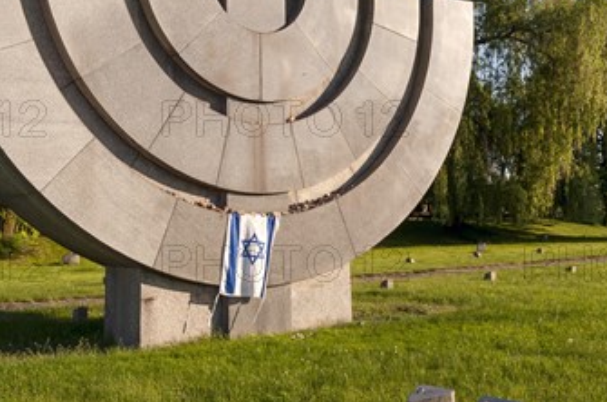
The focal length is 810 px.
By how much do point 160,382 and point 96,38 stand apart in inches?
136

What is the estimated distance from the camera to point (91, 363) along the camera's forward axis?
7399 millimetres

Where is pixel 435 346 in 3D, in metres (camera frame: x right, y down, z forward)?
(1.29, 1.41, 7.91)

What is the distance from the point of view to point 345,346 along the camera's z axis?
319 inches

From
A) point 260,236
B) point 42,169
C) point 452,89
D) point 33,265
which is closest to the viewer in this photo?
point 42,169

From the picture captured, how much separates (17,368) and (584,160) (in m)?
29.7

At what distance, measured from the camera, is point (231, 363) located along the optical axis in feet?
24.4

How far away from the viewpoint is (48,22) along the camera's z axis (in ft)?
25.6

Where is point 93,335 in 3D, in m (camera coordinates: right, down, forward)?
(-2.33, 1.50, 9.25)

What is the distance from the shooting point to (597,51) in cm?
2648

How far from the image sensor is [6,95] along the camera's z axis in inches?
291

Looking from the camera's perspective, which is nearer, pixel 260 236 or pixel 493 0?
pixel 260 236

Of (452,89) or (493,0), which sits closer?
(452,89)

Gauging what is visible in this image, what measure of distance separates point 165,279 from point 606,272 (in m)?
10.8

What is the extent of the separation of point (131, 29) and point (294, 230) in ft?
9.39

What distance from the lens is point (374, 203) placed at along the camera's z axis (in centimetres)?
1001

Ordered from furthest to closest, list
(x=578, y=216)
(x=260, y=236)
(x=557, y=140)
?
(x=578, y=216)
(x=557, y=140)
(x=260, y=236)

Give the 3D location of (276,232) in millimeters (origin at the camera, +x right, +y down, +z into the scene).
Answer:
(-303, 354, 9202)

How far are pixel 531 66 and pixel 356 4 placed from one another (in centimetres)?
1865

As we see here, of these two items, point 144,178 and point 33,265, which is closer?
point 144,178

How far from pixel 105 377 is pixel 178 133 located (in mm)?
2776

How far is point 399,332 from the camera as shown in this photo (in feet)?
29.1

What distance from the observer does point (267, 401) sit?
598 centimetres
